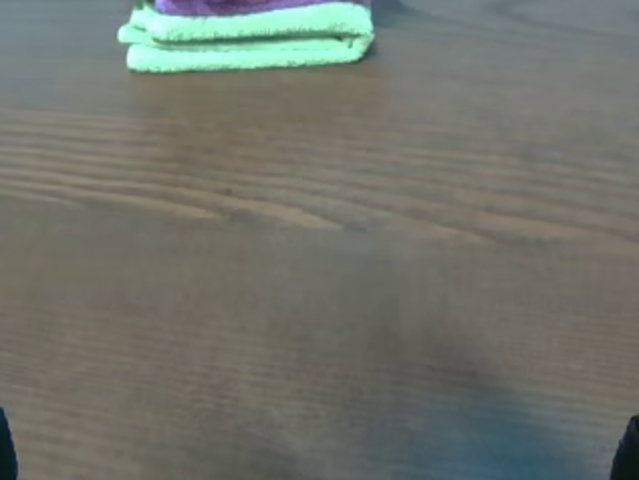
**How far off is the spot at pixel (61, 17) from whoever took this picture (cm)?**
48.2 centimeters

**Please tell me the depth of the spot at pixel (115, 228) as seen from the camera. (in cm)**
32.3 centimeters

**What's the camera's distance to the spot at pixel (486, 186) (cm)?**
34.3 centimeters

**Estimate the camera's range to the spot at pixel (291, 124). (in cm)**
38.3 centimeters

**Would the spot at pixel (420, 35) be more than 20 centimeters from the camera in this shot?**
yes

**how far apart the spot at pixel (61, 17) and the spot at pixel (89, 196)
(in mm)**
216 millimeters

